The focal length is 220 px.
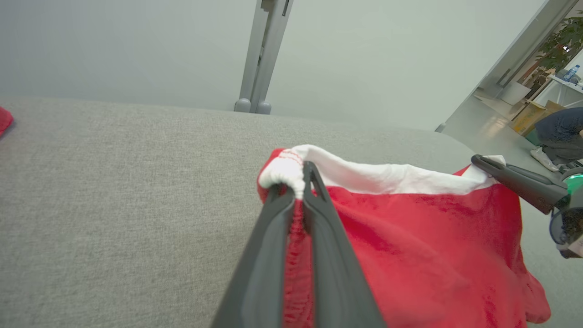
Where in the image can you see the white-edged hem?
(287,171)

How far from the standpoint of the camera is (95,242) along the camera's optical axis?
144 mm

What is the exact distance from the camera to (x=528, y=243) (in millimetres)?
314

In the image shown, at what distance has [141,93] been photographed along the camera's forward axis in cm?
51.9

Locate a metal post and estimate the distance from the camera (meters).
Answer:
(262, 55), 0.563 meters

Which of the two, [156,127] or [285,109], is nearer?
[156,127]

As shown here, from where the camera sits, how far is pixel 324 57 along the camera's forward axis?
0.620 meters

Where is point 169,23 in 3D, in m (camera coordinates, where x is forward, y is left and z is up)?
(0.445, 0.250, 0.276)

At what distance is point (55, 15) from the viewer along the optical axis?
370 mm

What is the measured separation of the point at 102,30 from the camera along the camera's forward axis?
41.2 centimetres

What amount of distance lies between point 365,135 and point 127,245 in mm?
374

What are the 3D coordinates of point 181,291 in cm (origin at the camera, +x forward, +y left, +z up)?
(14.1, 7.1, -8.8)

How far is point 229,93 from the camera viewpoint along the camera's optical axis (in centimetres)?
59.7

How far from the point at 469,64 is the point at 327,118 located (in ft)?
2.058

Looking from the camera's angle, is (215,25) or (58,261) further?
(215,25)

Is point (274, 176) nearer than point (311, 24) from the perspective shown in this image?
Yes

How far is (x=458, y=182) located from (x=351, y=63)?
1.771 feet

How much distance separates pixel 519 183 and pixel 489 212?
0.042m

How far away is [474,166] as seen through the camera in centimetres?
24.6
